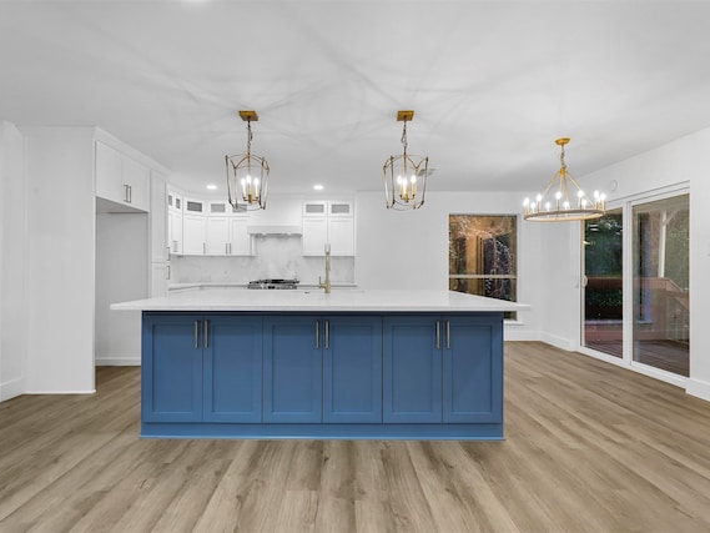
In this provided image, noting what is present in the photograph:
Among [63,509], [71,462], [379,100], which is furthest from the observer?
[379,100]

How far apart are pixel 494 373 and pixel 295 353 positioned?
1.39 m

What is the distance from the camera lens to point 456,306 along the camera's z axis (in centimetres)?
265

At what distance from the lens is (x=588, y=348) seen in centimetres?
569

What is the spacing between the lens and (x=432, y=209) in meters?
6.67

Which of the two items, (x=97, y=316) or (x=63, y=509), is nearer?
(x=63, y=509)

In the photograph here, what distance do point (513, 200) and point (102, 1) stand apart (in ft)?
20.1

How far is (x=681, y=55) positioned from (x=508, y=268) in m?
4.58

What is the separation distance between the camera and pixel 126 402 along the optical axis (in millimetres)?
3512

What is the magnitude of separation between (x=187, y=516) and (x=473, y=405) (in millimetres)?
1884

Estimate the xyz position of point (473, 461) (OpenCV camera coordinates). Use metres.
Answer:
(0.72, 1.19, 2.53)

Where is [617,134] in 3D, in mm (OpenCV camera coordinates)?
(2468, -1247, 3949)

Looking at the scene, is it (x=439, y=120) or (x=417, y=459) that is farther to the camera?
(x=439, y=120)

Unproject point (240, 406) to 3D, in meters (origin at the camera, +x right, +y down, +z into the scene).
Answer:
(-0.80, 0.97, 2.81)

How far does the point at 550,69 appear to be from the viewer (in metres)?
2.67

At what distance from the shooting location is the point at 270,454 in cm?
256

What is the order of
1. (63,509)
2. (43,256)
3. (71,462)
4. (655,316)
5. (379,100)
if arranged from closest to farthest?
(63,509)
(71,462)
(379,100)
(43,256)
(655,316)

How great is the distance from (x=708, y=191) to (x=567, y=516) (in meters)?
3.51

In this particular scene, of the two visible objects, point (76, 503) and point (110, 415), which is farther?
point (110, 415)

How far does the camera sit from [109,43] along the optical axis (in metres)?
2.30

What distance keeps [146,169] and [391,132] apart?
2896 mm

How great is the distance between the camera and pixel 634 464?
2495 mm

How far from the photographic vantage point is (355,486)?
220 centimetres
